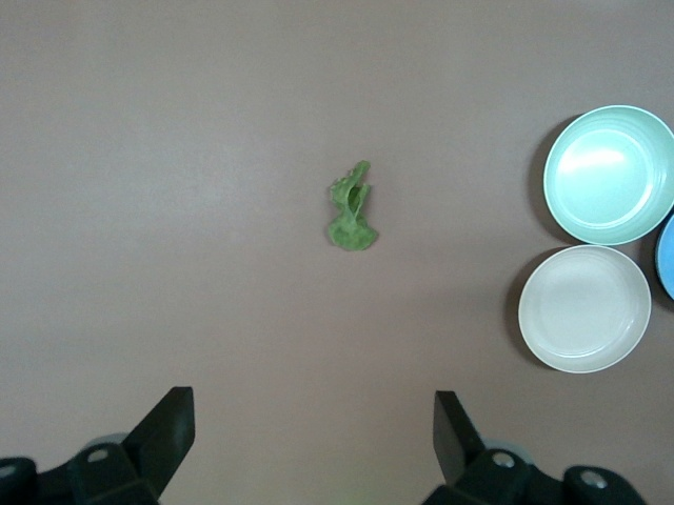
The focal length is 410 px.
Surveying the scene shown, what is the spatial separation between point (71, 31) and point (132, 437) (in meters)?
0.682

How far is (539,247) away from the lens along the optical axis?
0.621m

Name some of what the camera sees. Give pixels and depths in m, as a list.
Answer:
- green plate (609, 175): 0.598 m

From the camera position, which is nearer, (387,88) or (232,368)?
(387,88)

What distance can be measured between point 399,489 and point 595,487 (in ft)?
2.197

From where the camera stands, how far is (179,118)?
0.597m

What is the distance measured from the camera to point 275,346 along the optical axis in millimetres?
642

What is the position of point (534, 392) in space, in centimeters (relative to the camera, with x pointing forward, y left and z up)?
(65.0, -31.1, -21.8)

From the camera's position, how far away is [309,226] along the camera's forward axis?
618 millimetres

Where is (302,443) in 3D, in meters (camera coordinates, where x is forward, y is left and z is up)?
(0.663, 0.061, -0.304)

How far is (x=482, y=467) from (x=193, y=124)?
1.998 feet

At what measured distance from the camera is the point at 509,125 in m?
0.598

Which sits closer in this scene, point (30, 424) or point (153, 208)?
point (153, 208)

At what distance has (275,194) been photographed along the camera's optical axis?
0.612 metres

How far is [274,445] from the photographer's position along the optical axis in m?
0.663

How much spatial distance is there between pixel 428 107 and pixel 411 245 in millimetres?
204

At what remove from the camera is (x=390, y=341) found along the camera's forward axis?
0.640 m
